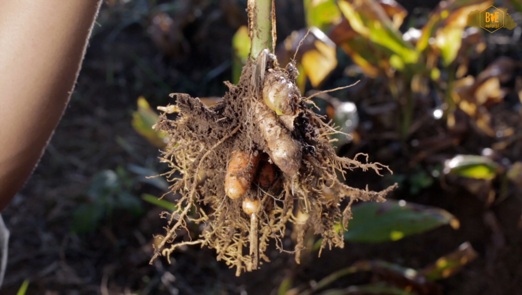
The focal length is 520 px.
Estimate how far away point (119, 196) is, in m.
0.949
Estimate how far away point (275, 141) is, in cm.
46.2
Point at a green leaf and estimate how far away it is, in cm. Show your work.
Pixel: (393, 221)
Edges: (348, 225), (453, 215)
Size in the image = √((453 − 348)² + (225 − 215)²) = 105 px
Actual size ≈ 15.0 cm
Distance = focal length × actual size / size in the image = 520 × 15.0 / 105 = 74.3 cm
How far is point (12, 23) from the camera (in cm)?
46.1
